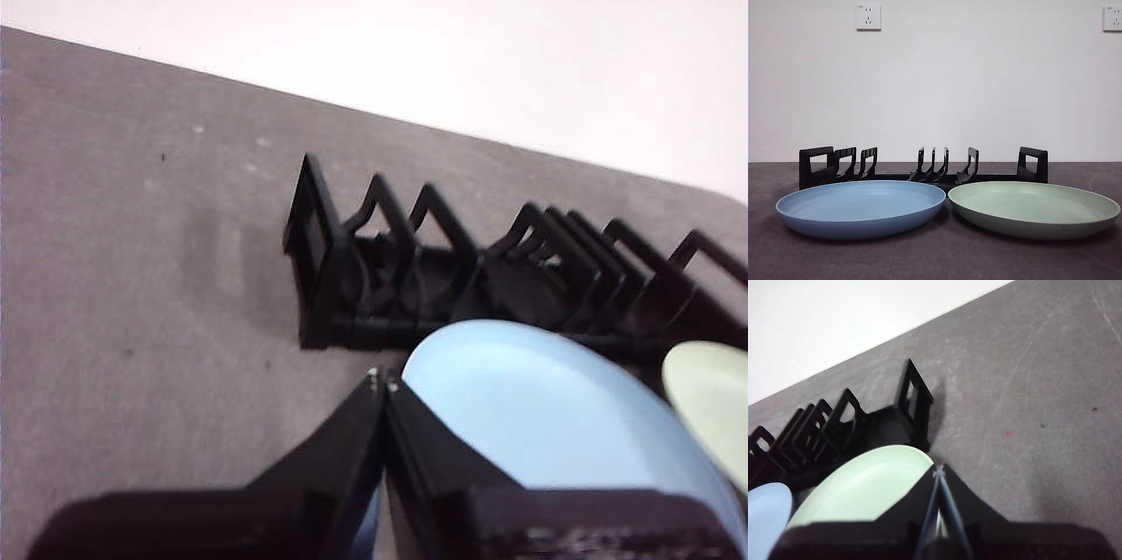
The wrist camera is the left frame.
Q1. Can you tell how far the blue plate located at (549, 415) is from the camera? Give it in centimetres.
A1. 35.4 centimetres.

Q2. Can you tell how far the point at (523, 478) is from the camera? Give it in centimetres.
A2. 30.1 centimetres.

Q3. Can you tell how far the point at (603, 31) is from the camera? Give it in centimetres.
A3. 82.1 centimetres.

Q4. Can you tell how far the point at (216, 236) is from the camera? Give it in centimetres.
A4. 40.2 centimetres.

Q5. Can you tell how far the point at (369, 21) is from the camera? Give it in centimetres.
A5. 72.6 centimetres.

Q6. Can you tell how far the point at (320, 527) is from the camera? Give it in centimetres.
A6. 6.4 centimetres.

